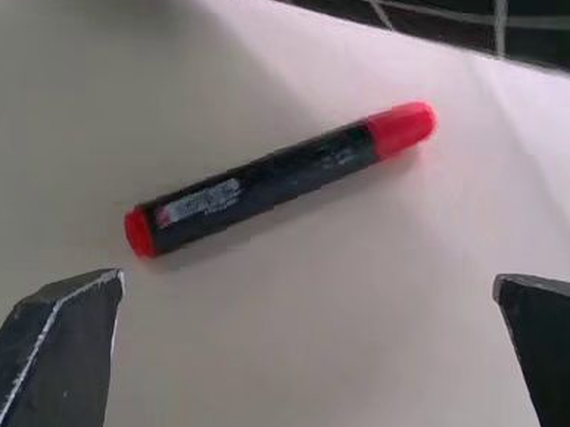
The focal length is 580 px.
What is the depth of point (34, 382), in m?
0.07
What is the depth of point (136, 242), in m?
0.17
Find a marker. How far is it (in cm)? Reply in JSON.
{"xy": [177, 218], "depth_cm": 17.4}
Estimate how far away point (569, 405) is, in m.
0.08
